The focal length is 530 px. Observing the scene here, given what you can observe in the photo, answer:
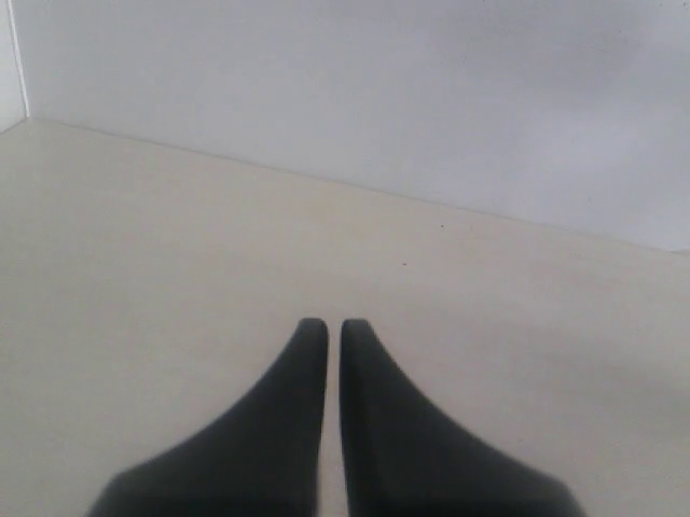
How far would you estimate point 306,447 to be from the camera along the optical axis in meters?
0.07

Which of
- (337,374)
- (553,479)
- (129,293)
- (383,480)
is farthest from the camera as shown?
(129,293)

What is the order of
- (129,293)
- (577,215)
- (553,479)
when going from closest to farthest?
(553,479), (129,293), (577,215)

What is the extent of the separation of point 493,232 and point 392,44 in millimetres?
246

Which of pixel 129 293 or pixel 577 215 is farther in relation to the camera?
pixel 577 215

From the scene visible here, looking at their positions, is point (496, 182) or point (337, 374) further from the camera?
point (496, 182)

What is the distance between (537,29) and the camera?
0.54m

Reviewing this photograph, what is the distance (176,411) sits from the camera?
368mm

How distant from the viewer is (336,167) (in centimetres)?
65.8

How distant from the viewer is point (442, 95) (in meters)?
0.59

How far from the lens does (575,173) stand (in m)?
0.62

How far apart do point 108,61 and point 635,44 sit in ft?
1.86

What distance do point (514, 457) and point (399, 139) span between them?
0.37 m

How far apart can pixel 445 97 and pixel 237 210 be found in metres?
0.26

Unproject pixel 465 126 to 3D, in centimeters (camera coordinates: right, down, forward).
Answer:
(13.9, -12.3, 60.4)

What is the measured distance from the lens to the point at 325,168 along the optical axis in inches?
26.02

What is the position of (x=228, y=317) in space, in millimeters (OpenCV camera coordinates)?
(-98, 70, 451)

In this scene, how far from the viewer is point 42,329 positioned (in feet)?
1.35

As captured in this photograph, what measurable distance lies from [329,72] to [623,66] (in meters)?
0.30

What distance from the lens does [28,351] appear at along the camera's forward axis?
392 mm

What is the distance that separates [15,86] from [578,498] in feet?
2.31

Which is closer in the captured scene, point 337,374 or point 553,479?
point 337,374

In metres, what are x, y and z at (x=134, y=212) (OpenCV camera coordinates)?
(-0.217, -0.023, 0.555)
